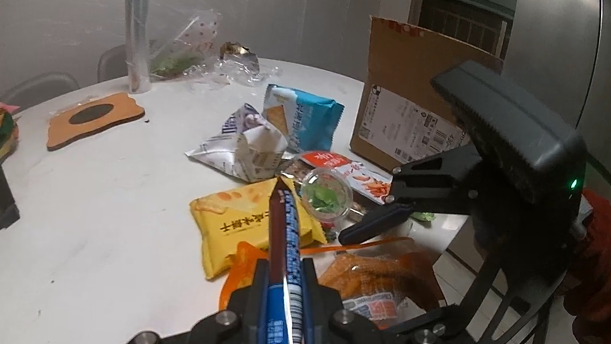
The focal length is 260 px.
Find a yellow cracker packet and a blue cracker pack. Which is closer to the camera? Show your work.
Yellow cracker packet: at (231, 217), depth ≈ 20.5 cm
Blue cracker pack: at (307, 118), depth ≈ 29.7 cm
Depths: 20.5 < 29.7
Answer: yellow cracker packet
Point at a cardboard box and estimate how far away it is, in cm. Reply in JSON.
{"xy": [403, 122], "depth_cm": 27.6}
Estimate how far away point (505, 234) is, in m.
0.111
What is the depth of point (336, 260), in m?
0.188
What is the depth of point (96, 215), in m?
0.210
